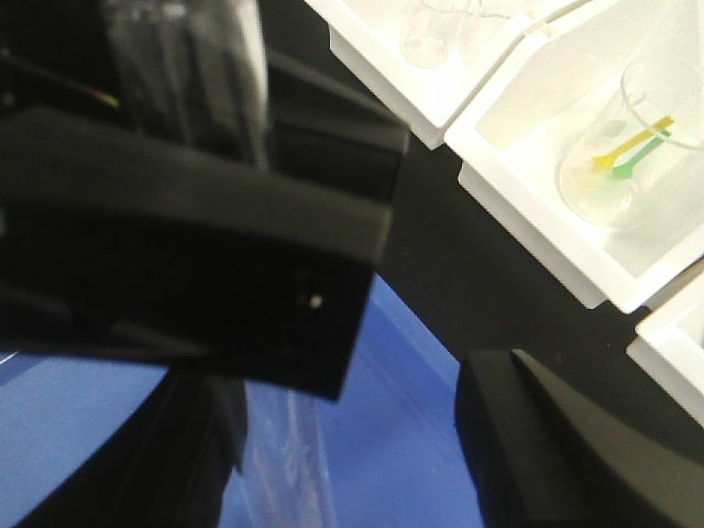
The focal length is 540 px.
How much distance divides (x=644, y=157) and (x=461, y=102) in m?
0.125

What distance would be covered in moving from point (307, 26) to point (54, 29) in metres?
0.441

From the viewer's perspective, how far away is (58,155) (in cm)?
6.2

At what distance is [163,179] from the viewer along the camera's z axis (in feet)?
0.210

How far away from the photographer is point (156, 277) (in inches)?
2.54

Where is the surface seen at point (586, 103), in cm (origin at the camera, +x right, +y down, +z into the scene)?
(19.1, -11.8, 44.6)

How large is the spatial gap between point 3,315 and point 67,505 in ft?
0.083

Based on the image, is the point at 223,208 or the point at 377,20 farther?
the point at 377,20

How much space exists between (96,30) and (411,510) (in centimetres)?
29.6

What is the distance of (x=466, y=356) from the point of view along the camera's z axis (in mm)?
103

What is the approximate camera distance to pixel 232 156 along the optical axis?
0.083 meters

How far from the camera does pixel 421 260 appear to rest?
0.385 metres

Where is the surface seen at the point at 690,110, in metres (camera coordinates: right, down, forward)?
(0.260, -0.106, 0.420)

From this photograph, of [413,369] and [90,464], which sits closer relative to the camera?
[90,464]

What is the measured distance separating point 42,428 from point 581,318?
33.9 cm

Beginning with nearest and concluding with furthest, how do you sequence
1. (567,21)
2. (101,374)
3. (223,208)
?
(223,208) → (101,374) → (567,21)

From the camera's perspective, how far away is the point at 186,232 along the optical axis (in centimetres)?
6.2

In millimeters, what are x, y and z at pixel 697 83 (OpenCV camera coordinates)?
(261, -125, 413)

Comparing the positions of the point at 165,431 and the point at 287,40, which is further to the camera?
the point at 287,40

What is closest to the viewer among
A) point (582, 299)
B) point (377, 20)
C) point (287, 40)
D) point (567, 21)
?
point (582, 299)

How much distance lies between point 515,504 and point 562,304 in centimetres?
33.0

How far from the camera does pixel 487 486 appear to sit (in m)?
0.090

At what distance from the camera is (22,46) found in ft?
0.256
